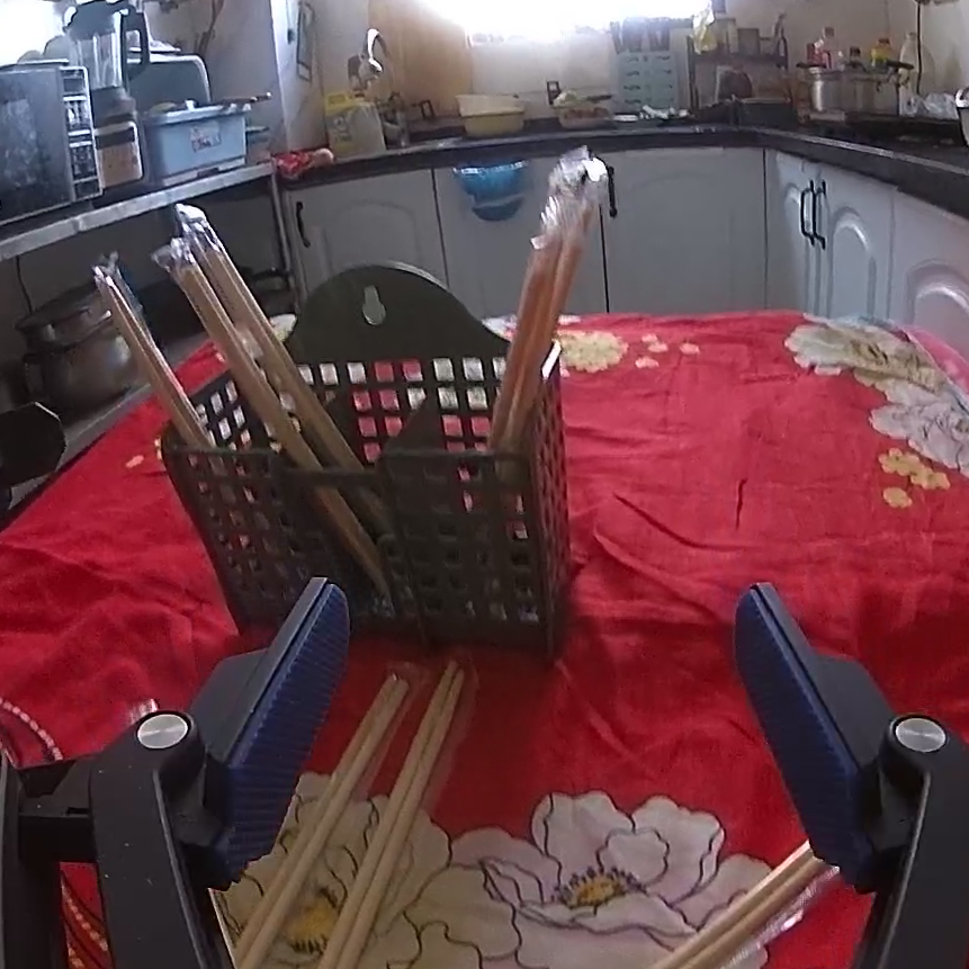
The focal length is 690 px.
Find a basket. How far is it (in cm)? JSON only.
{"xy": [406, 369], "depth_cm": 33.4}
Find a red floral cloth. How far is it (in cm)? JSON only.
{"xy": [612, 801], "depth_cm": 22.0}
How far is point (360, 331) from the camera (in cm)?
32.0
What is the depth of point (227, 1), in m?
1.665
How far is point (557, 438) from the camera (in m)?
0.303
